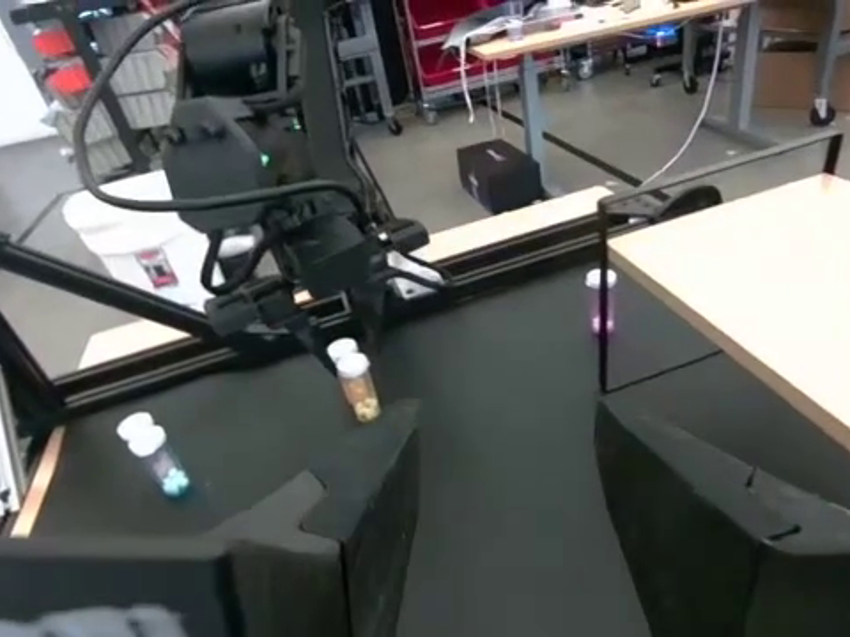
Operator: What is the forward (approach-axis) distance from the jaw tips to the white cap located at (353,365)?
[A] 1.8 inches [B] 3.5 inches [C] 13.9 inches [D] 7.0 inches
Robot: [C]
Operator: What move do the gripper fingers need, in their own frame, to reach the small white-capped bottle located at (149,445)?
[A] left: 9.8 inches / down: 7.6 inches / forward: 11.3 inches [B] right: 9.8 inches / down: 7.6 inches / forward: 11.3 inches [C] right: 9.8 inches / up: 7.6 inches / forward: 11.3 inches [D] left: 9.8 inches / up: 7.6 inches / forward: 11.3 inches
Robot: [A]
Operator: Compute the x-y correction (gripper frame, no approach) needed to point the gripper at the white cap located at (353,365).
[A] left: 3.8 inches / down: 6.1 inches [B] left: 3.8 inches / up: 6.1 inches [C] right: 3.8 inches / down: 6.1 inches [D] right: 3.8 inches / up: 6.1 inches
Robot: [A]
